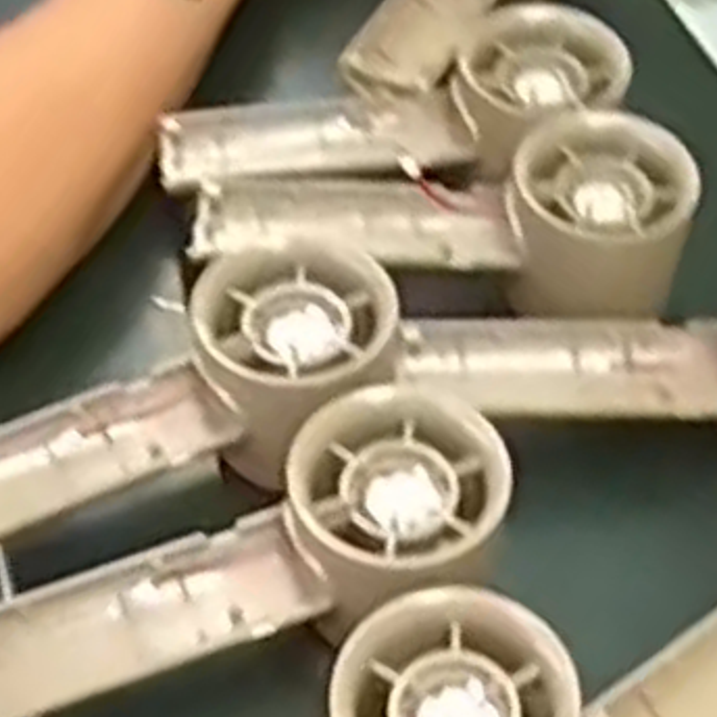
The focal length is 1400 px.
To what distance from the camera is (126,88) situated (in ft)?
1.571

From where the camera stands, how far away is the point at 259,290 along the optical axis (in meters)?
0.413

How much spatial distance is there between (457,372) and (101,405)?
10.5 centimetres

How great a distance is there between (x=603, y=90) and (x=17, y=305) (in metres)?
0.204

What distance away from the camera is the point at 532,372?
426 mm

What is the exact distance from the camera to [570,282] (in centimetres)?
43.8

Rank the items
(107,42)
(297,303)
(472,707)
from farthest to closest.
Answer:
1. (107,42)
2. (297,303)
3. (472,707)

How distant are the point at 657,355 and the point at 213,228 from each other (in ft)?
0.491

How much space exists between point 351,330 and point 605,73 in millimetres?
145

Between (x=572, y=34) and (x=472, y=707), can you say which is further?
(x=572, y=34)

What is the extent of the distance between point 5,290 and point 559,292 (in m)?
0.173

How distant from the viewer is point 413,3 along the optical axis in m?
0.541

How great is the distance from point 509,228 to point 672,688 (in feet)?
0.515

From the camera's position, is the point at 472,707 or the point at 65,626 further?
the point at 65,626

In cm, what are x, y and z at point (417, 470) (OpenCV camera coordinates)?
(1.6, 3.0, 37.2)

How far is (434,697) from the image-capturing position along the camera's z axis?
33.0 cm

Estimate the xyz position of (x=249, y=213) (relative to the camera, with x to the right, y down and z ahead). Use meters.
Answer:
(-0.036, -0.048, 0.469)

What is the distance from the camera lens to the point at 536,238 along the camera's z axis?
436mm

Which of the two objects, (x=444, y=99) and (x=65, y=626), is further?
(x=444, y=99)

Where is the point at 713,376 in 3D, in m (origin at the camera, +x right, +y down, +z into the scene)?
(0.106, 0.005, 0.413)

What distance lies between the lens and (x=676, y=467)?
0.442 meters

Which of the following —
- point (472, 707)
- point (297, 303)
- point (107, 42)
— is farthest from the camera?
point (107, 42)

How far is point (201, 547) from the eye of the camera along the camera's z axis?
1.234ft
